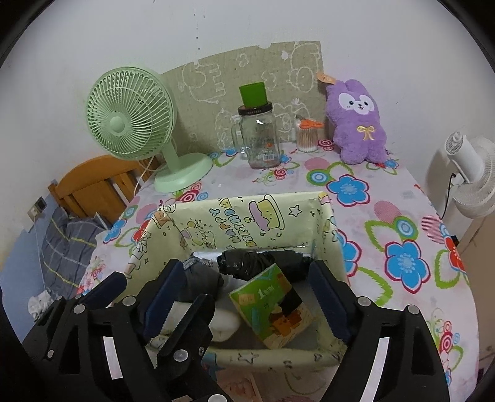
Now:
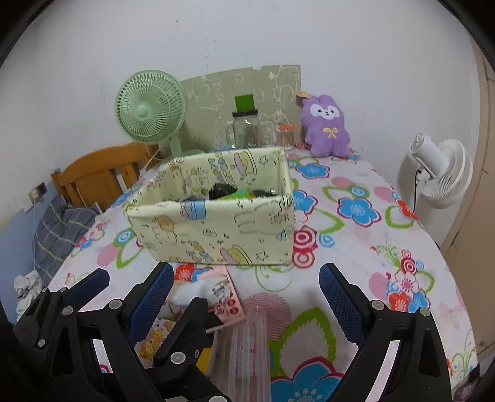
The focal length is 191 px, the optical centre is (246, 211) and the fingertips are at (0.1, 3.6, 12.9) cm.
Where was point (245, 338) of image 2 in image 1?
out of view
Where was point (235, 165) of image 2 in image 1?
[252, 218]
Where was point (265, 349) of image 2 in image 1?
out of view
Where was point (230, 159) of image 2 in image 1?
[244, 210]
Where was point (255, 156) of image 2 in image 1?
[282, 205]
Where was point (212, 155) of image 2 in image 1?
[215, 203]
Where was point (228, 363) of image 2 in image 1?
out of view
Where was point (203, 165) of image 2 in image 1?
[204, 218]
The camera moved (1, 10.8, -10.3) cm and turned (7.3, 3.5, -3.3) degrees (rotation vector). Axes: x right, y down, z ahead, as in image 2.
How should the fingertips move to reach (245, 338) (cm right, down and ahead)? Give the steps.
Match in image 1: out of view, so can't triangulate
Depth ≈ 14.2 cm
Right of the camera ≈ 0.0 cm
Down from the camera ≈ 11.2 cm
From the fingertips = (right, down, depth) - fingertips = (0.0, 11.2, 14.2) - (0.1, 3.6, 12.9) = (-0.1, 7.6, 1.3) cm
Between the fingers? no
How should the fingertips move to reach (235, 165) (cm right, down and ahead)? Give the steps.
Match in image 1: (252, 218)
Lens distortion: small
With the camera's turn undone = (252, 218) rotated by (-7.3, -3.5, 3.3) degrees = (239, 243)
Disparity in y = 243 - 165 = 78 px
Pixels from centre = 243 - 211 = 32 px
Depth = (focal length × move down - pixels from centre × move ahead) / disparity = (191 × 10.8 - 32 × (-10.3)) / 78 = (2062.8 - (-329.6)) / 78 = 2392.4 / 78 = 30.7 cm
Right of the camera = (x - centre x) × depth / focal length = (235 - 246) × 30.7 / 191 = -1.8 cm
Down from the camera = (y - centre y) × depth / focal length = (165 - 211) × 30.7 / 191 = -7.4 cm
From the fingertips = (right, down, depth) - fingertips = (-1.8, -7.4, 30.7) - (0.1, 3.6, 12.9) = (-1.9, -11.0, 17.8) cm
Between the fingers? no
